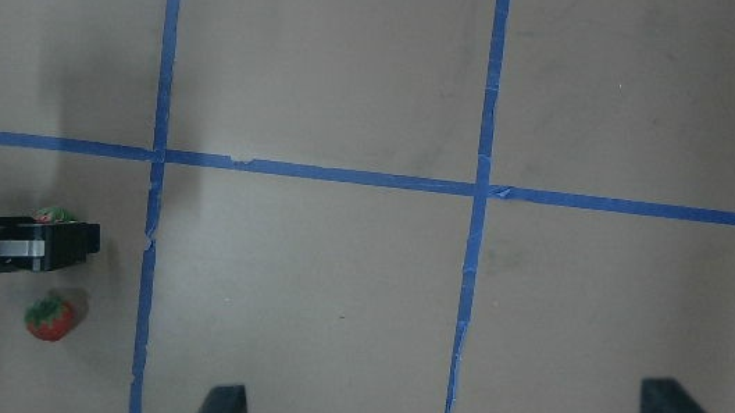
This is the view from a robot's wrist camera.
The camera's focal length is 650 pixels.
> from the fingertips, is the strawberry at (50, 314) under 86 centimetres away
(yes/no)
Yes
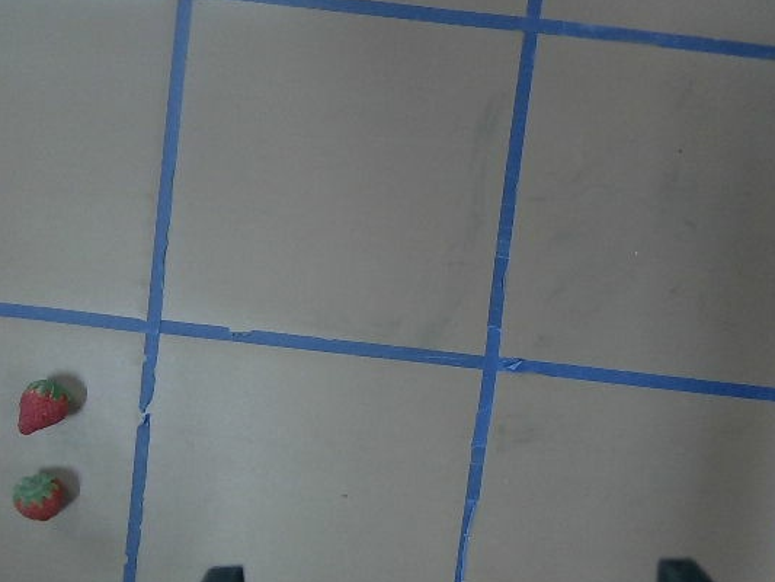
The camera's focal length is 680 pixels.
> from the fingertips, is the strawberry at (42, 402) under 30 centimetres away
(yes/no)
No
